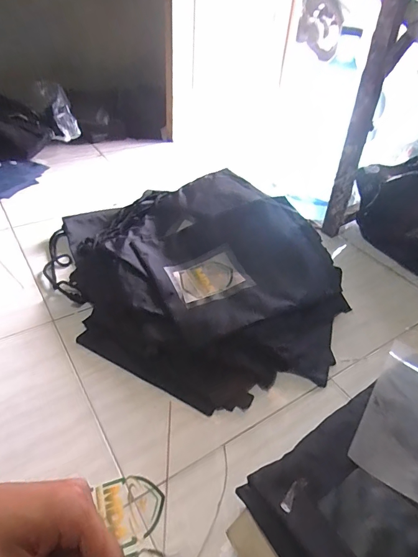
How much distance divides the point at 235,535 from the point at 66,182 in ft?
3.829

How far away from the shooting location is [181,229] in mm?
833

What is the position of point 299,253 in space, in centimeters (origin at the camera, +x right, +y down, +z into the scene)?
(19.2, -5.4, 79.4)

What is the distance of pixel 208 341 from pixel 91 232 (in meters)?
0.439

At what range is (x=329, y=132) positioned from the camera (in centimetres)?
161.8

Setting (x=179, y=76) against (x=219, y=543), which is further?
(x=179, y=76)

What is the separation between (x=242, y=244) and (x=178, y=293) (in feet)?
0.608

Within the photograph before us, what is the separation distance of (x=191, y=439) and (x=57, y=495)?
1.251 ft

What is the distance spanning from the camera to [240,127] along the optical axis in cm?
146.4

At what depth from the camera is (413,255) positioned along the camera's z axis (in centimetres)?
95.1

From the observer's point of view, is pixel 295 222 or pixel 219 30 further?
pixel 219 30

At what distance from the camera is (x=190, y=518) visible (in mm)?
500

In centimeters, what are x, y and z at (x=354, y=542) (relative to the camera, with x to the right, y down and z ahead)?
(16.1, 29.2, 41.4)

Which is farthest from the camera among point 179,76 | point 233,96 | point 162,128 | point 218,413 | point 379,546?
point 162,128

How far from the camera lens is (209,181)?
86.6 cm

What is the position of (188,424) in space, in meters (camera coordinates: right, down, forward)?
(-0.034, 0.238, 0.606)

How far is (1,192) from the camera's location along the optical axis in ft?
3.607

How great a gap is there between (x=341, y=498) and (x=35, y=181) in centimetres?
117.3

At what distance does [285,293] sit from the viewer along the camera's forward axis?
73.3 centimetres

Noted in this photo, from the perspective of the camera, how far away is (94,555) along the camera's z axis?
0.225 metres

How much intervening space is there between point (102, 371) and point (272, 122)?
4.222 ft

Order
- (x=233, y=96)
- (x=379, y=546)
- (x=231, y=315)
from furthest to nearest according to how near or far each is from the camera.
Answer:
(x=233, y=96) > (x=231, y=315) > (x=379, y=546)
